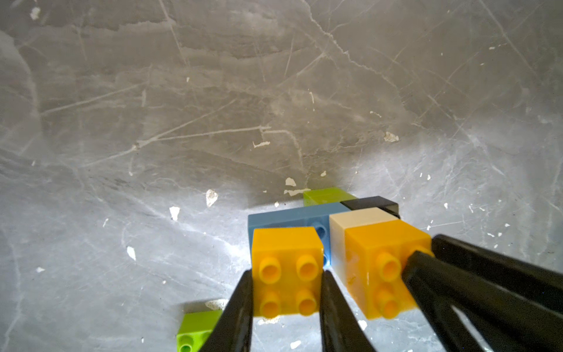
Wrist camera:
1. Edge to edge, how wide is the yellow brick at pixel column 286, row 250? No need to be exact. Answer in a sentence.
Edge to edge, the yellow brick at pixel column 286, row 250 spans 1 inch.
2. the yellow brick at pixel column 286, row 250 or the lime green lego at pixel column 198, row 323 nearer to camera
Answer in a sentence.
The yellow brick at pixel column 286, row 250 and the lime green lego at pixel column 198, row 323 differ in depth, and the closer of them is the yellow brick.
